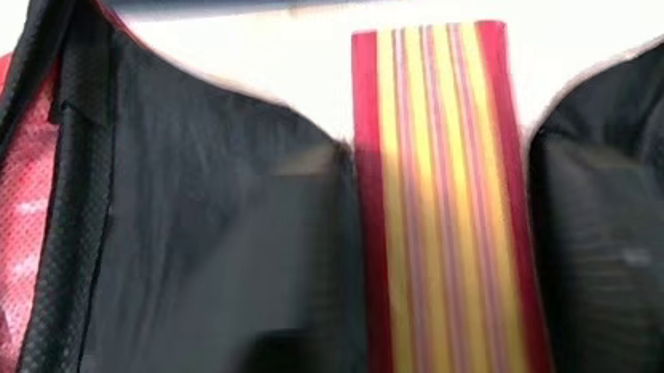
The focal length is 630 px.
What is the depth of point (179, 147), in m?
0.124
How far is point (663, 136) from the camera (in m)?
0.103
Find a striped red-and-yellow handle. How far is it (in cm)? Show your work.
Location: (439, 244)
Edge pixels: (365, 261), (531, 247)
Span in pixels = √((531 - 365)² + (261 - 247)²) = 167 px
Physical span ≈ 2.2 cm
Distance = focal length · physical span / span in pixels = 630 · 2.2 / 167 = 8.3 cm
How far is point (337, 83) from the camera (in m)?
0.101
